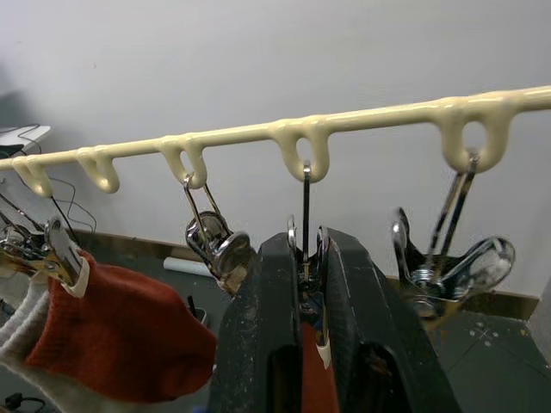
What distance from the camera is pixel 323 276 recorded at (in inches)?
3.61

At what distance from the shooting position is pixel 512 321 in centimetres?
90.6

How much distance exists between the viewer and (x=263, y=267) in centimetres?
7.6

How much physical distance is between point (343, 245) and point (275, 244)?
0.058 feet

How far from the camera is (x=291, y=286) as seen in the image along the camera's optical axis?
0.07m

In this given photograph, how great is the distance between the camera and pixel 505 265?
0.11m

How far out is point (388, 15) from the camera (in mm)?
665

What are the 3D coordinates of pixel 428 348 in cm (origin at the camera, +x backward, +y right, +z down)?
(-6.2, 2.8, 2.7)

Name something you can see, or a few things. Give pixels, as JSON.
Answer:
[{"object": "open spare clip", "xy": [451, 268]}, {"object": "metal clip", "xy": [306, 215]}]

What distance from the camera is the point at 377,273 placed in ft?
0.25

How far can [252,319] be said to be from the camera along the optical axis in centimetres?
6.3

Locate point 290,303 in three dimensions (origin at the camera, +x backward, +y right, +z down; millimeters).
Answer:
(-67, 3, 20)
